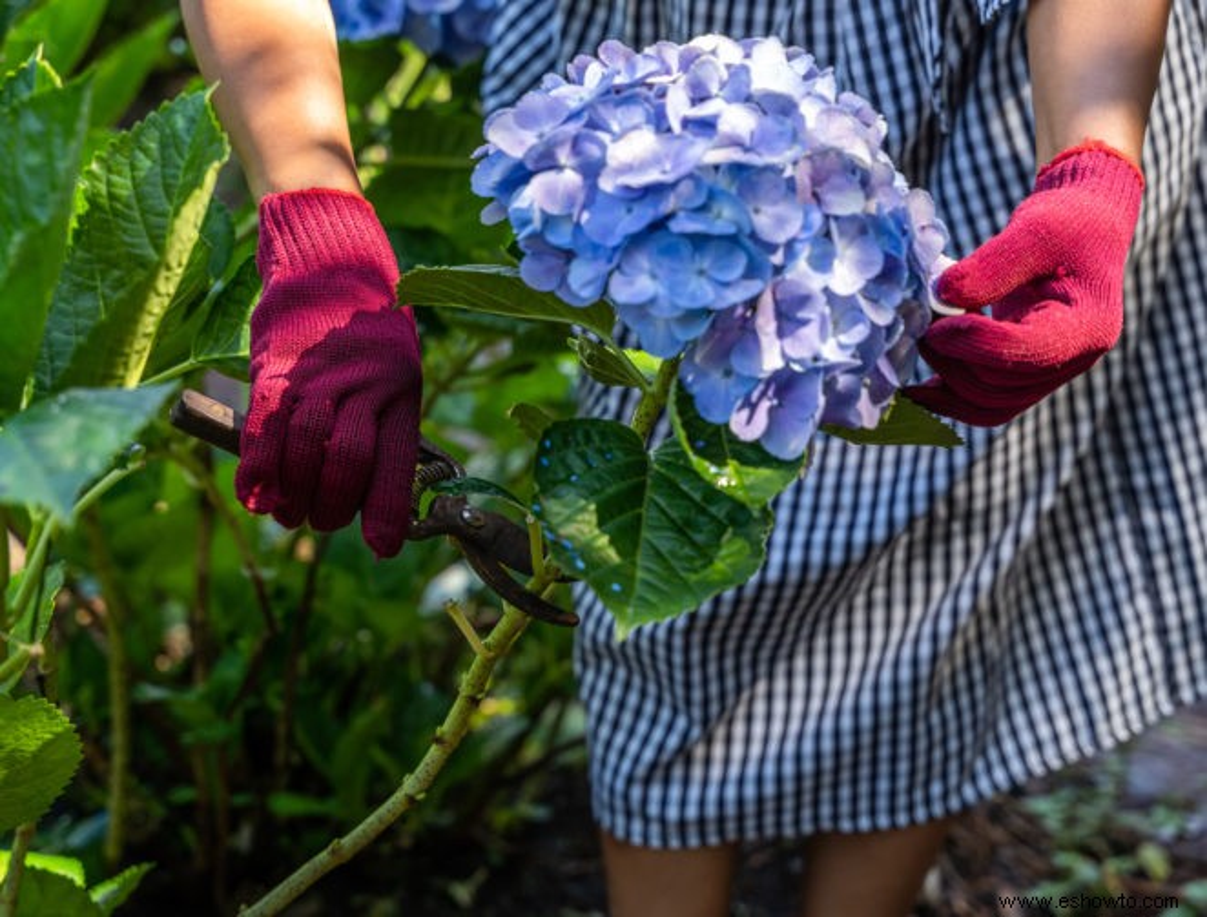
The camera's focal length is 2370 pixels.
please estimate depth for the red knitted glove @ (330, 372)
Approx. 103.0 centimetres
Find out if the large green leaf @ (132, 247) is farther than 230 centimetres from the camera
No
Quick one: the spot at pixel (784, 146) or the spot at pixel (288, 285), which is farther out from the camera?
The spot at pixel (288, 285)
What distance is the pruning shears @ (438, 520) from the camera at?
Approx. 101.8 centimetres
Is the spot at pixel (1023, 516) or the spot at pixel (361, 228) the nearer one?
The spot at pixel (361, 228)
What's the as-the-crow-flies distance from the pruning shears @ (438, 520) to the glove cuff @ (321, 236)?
Approx. 16.0 centimetres
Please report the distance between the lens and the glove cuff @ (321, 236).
Approx. 109.2 centimetres
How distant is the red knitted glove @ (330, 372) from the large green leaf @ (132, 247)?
Approx. 10.1 centimetres
